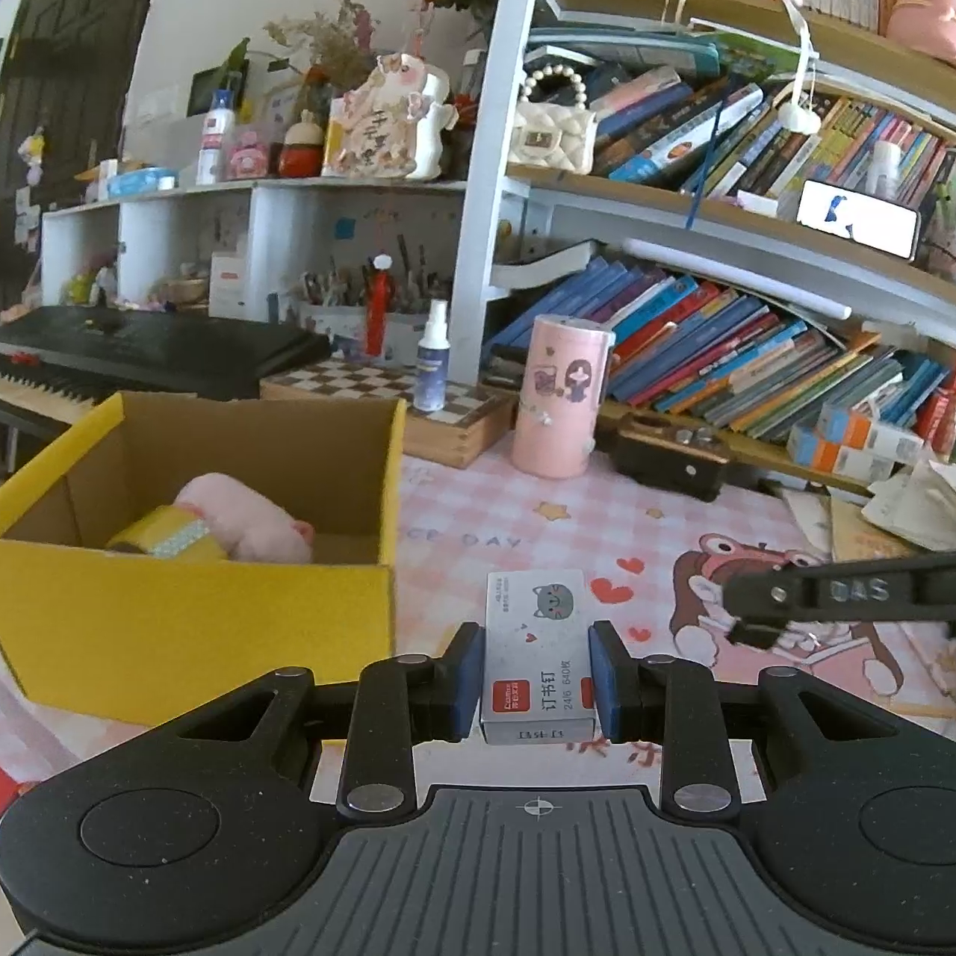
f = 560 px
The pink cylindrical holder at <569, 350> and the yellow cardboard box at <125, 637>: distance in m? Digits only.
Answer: 0.443
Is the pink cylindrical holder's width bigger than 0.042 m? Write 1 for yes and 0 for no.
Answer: 1
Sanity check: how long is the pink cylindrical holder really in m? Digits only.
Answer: 0.164
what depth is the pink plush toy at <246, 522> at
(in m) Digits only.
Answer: 0.312
